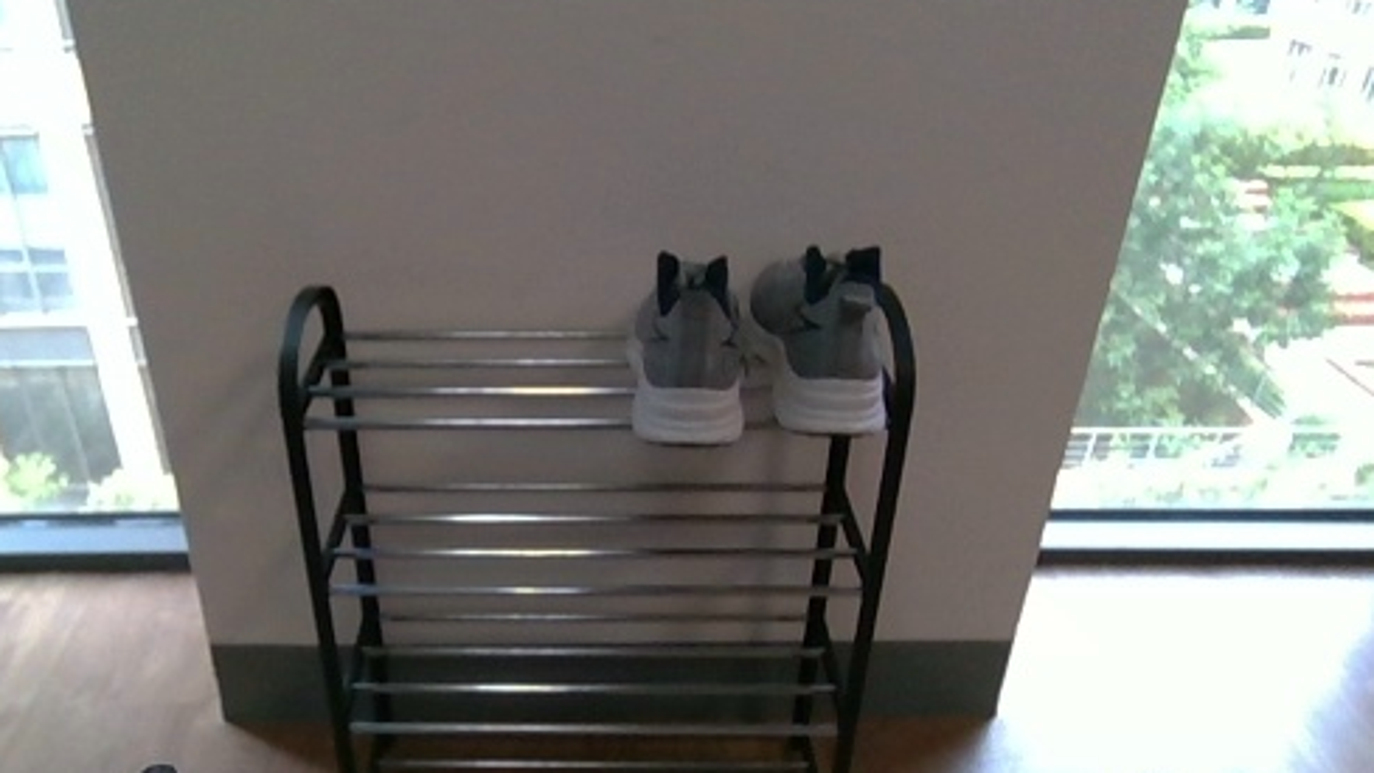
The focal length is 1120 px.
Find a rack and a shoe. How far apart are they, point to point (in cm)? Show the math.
Rack: pixel (580, 647), depth ~ 114.7 cm
Shoe: pixel (813, 330), depth ~ 83.2 cm
Gap in the image plane ~ 31.1 cm
Depth gap = 114.7 - 83.2 = 31.5 cm
Straight-line distance = sqrt(gap in the image plane**2 + depth gap**2) = sqrt(31.1**2 + 31.5**2) = 44.3 cm
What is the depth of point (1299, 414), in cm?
142.2
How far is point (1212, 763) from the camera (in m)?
1.190
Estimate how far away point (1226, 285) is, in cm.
132.5
